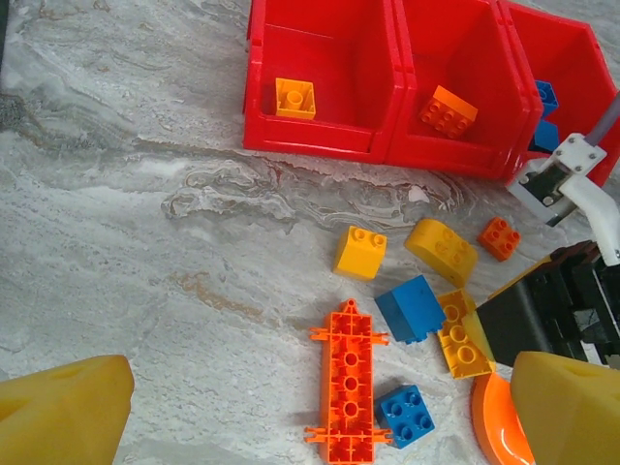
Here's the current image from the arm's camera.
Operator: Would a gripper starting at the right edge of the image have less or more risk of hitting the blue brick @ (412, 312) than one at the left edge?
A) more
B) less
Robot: A
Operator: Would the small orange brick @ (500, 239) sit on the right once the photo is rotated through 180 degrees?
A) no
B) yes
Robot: A
